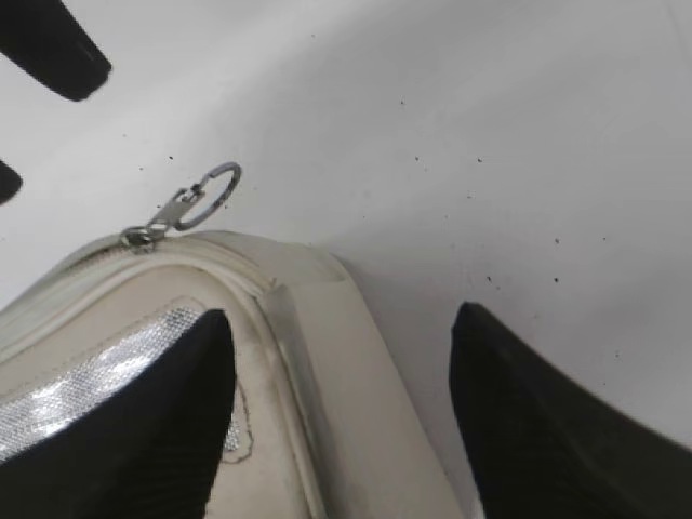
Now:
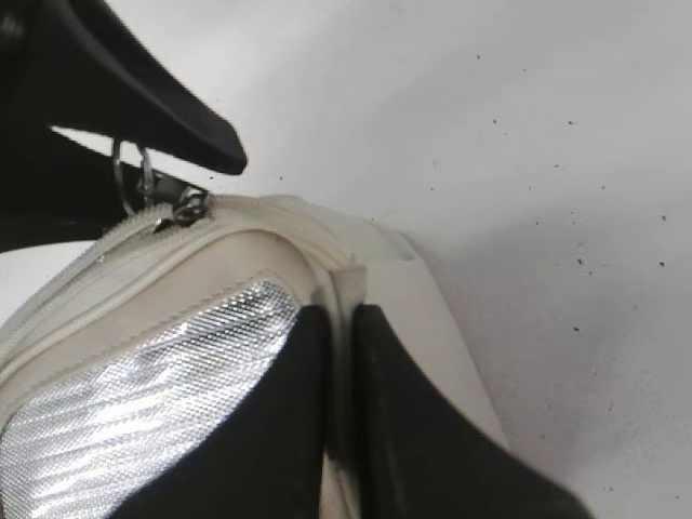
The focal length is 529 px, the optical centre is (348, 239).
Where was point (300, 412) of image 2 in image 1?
on the gripper
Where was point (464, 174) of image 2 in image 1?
[390, 203]
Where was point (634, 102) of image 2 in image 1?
[529, 143]
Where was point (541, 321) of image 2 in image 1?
hidden
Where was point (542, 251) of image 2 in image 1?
[457, 271]
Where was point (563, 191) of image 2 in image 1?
[474, 219]
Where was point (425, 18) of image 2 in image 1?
[354, 67]
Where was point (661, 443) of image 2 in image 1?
hidden
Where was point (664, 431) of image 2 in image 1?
hidden
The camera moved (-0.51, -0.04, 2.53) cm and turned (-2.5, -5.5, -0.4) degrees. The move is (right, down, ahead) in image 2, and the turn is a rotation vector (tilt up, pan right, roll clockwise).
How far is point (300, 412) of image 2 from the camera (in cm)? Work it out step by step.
In image 1: it moves with the camera, so can't triangulate
Depth by eye ≈ 7.8 cm
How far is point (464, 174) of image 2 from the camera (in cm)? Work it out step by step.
In image 1: (390, 203)
Lens distortion: small
Corrected for the turn = (390, 203) rotated by (2.5, 5.5, 0.4) degrees = (442, 180)
Disparity in x = 442 − 464 = -22 px
Pixels from centre = 442 − 348 = 94 px
Depth = (focal length × move right − pixels from centre × move ahead) / disparity = (529 × (-0.51) − 94 × 2.53) / (-22) = (-269.79 − 237.82) / (-22) = -507.61 / (-22) = 23.1 cm
